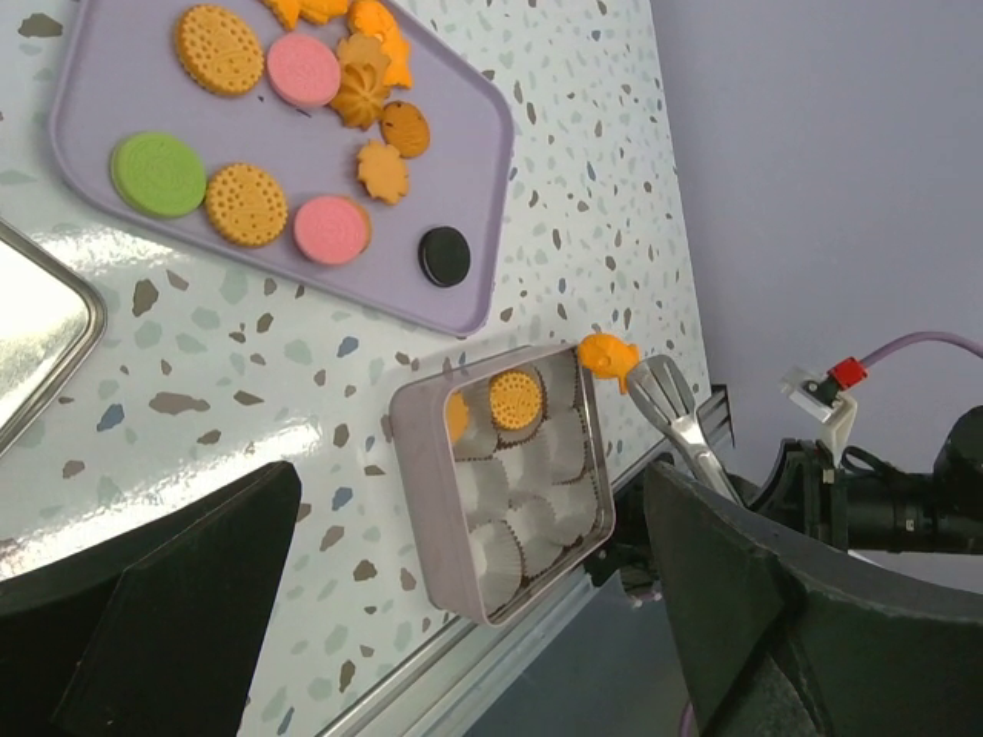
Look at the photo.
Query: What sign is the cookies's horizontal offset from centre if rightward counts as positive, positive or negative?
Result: negative
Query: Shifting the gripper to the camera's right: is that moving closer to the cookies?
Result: no
